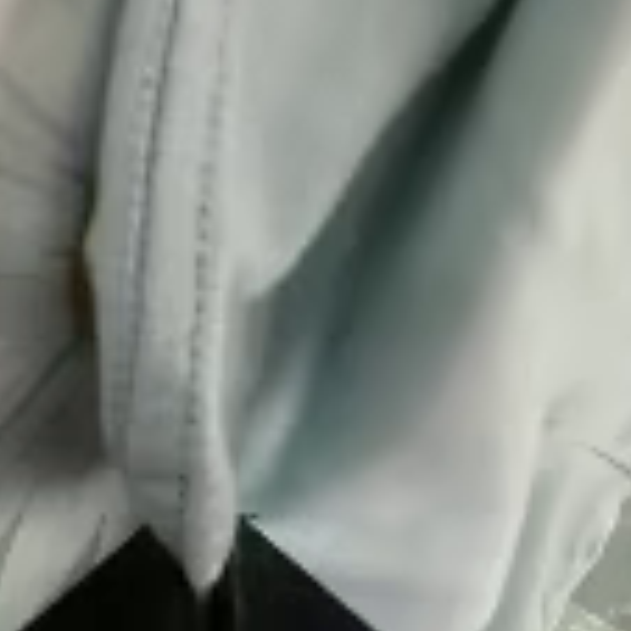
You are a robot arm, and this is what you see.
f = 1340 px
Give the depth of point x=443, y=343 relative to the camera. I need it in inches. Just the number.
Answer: 7.5
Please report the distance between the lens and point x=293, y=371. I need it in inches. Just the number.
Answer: 7.6
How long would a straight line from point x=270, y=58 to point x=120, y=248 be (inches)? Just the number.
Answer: 1.1
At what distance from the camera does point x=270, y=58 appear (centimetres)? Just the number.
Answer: 15.0
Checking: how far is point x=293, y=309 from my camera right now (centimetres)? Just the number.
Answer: 18.4
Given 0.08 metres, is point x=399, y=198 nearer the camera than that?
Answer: no
